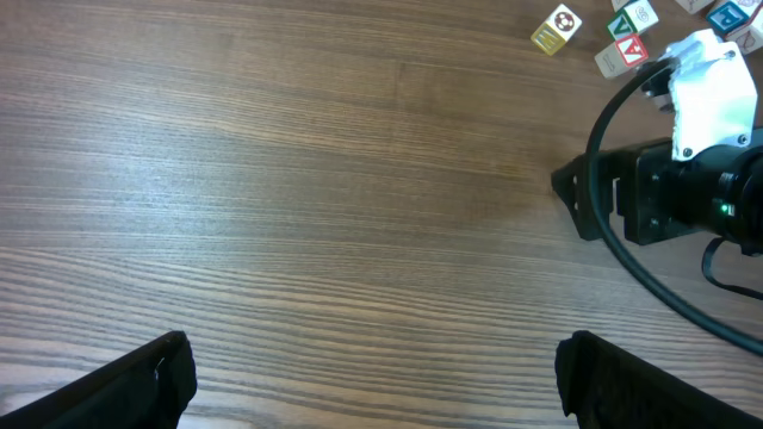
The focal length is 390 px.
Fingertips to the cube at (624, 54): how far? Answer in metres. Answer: Around 0.43 m to the cube at (624, 54).
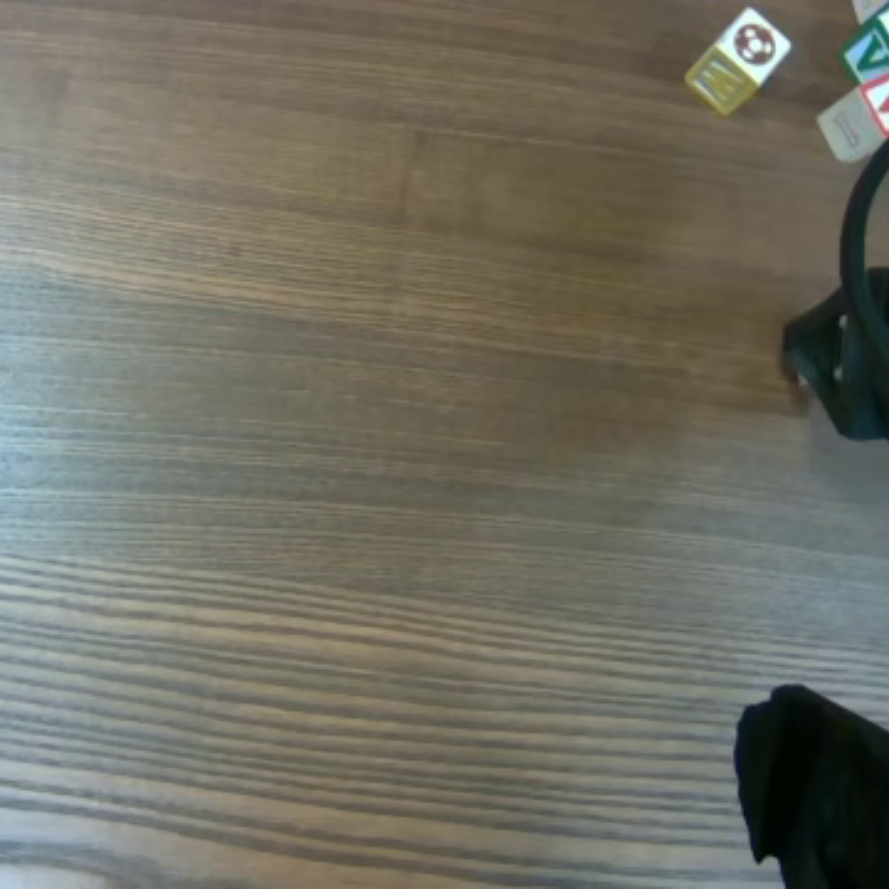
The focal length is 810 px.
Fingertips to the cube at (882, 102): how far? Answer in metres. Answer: Around 0.44 m to the cube at (882, 102).
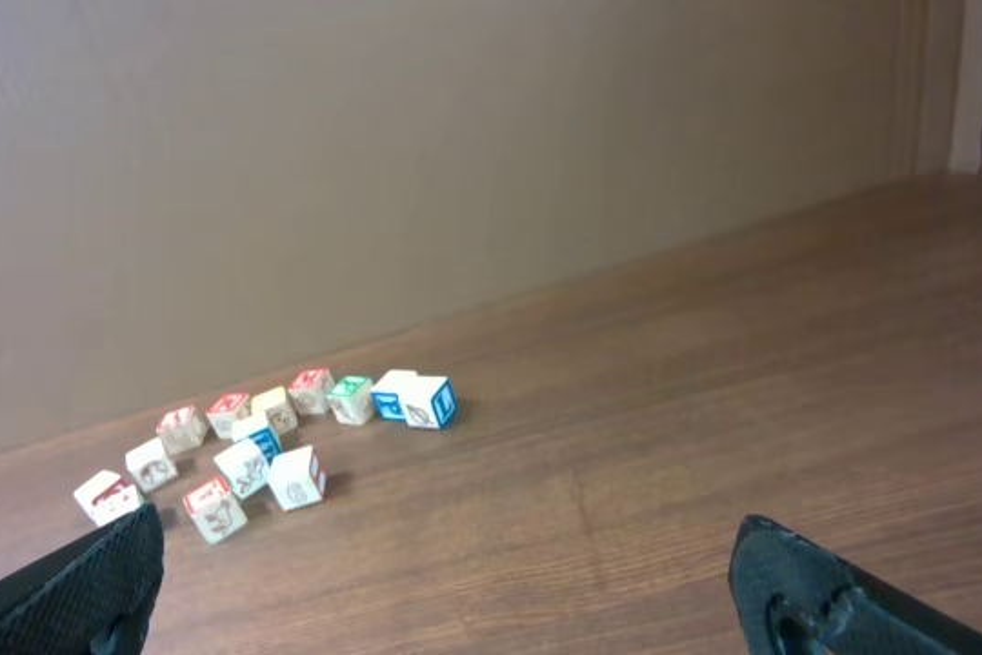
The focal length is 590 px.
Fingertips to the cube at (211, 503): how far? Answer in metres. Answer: Around 0.36 m to the cube at (211, 503).
